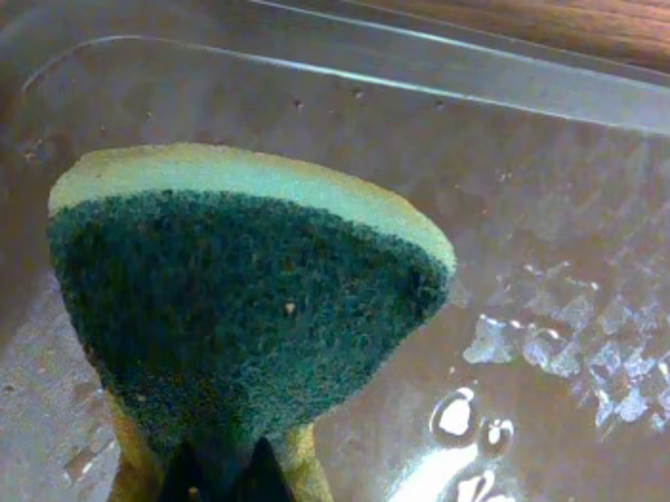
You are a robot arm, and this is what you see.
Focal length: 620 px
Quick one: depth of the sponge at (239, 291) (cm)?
8.9 centimeters
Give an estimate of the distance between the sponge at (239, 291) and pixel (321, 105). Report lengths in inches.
3.9 inches
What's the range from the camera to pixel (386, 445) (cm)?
20.2 centimeters
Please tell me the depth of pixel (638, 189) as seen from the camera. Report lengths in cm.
23.9 centimeters
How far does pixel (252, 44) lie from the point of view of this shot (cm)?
16.1 centimeters
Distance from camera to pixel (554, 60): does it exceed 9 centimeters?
Yes
